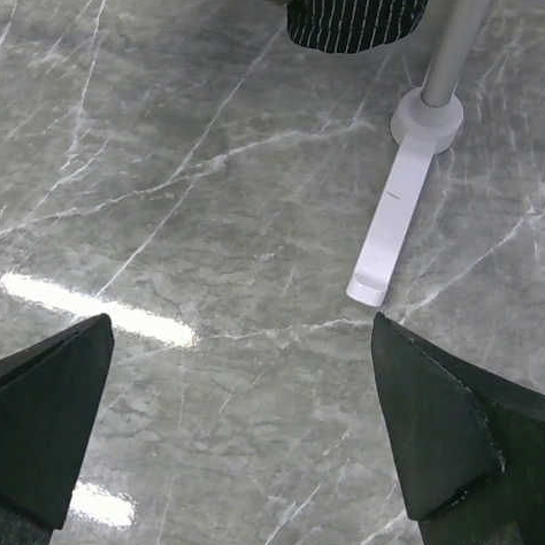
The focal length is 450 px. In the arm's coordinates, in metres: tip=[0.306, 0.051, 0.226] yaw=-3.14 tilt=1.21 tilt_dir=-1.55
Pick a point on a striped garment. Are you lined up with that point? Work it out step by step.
Striped garment: at (331, 25)
Where the gripper would land if lowered vertically: (265, 385)
Offset right in the picture: about 0.037 m
Offset up in the picture: about 0.136 m
Picture right, in the arm's axes = (cos(yaw), sin(yaw)) = (cos(-3.14), sin(-3.14)) = (-1.000, -0.002)
Picture up, in the arm's axes = (-sin(yaw), cos(yaw)) = (0.002, -1.000)
Move = offset right * picture right + offset up * picture up = 0.037 * (-1.000, -0.002) + 0.136 * (0.002, -1.000) = (-0.037, -0.136) m
Goal = tip + move = (0.306, 0.051) + (-0.037, -0.136) = (0.269, -0.085) m
Distance to move = sqrt((-0.037)^2 + (-0.136)^2) = 0.141 m
Lined up (within 0.02 m)? 0.141 >= 0.02, so no
